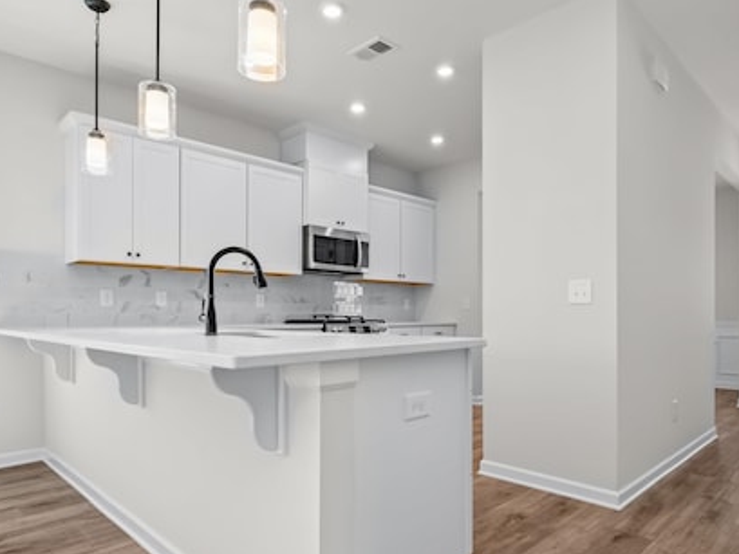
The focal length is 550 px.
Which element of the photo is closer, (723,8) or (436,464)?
(436,464)

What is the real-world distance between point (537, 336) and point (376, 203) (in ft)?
9.67

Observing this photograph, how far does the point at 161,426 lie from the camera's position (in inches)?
86.5

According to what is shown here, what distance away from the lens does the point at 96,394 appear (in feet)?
9.36

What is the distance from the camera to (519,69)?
324 centimetres

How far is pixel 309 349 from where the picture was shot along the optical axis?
141cm

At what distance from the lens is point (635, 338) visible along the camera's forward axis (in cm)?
296

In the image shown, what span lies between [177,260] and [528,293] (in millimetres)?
2481

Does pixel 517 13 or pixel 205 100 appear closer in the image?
pixel 517 13

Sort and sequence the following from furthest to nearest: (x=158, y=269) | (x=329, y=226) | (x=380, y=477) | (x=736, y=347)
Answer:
(x=736, y=347) → (x=329, y=226) → (x=158, y=269) → (x=380, y=477)

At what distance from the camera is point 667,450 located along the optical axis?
3.33 metres

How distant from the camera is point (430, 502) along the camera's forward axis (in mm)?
1794

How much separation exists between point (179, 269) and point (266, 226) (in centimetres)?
78

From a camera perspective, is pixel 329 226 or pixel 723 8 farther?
pixel 329 226

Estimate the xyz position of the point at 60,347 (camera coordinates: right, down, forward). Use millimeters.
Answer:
(-1774, 410, 3185)

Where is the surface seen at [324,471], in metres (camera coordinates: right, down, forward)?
(-0.12, 0.52, 1.44)

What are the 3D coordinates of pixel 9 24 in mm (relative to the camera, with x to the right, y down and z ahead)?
(-2080, -1461, 3283)

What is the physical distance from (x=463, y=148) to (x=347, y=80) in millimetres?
2027

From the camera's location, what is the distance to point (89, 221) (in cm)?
364

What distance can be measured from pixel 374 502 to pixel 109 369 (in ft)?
5.05

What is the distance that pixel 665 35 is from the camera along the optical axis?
3365mm

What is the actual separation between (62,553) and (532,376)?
2.42 meters

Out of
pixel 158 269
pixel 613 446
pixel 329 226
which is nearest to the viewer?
pixel 613 446
